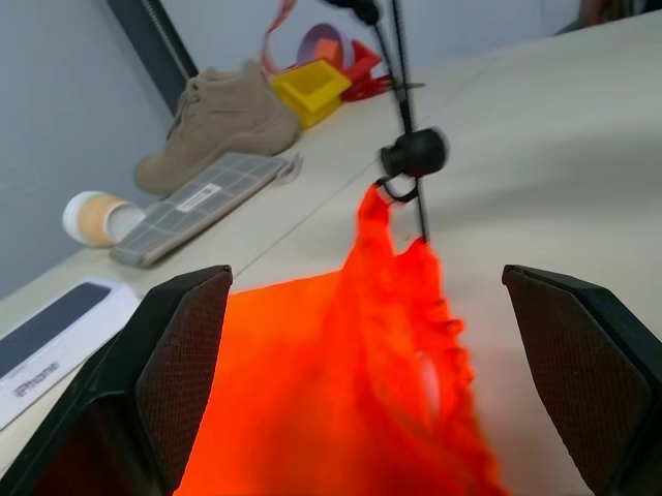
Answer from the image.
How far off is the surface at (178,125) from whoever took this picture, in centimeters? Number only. 58.9
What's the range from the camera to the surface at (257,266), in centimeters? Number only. 32.4
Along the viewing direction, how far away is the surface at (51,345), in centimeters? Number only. 30.0
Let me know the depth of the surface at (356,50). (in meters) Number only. 0.721
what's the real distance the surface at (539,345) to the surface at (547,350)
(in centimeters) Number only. 0.4
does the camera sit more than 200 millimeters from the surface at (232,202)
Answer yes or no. yes
